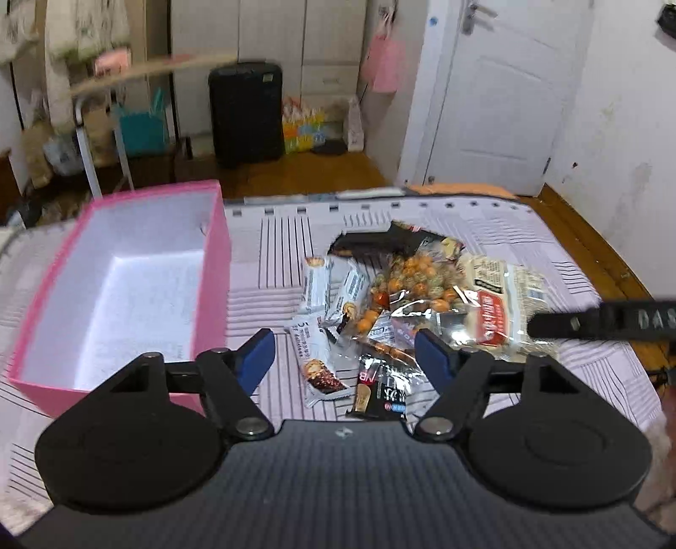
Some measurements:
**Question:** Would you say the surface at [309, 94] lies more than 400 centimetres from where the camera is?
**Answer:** No

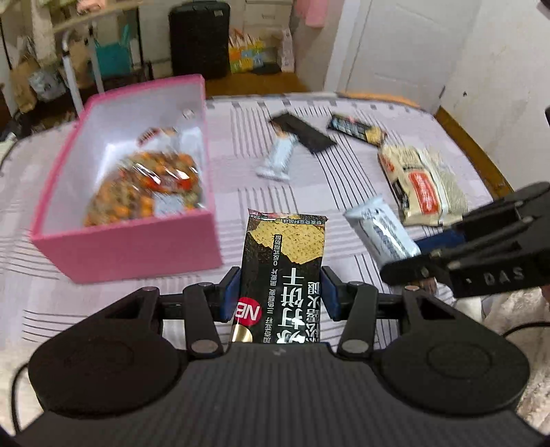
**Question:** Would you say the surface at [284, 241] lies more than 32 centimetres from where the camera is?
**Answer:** No

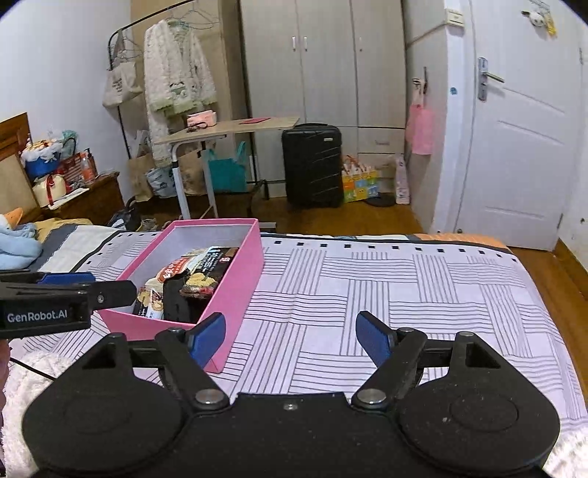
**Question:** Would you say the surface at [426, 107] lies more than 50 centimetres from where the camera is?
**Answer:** Yes

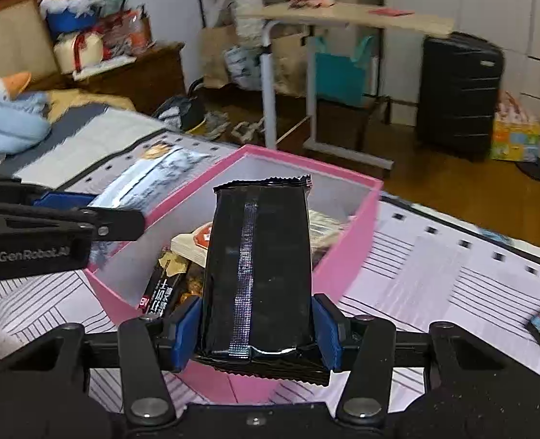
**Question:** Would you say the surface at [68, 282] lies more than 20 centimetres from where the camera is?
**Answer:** Yes

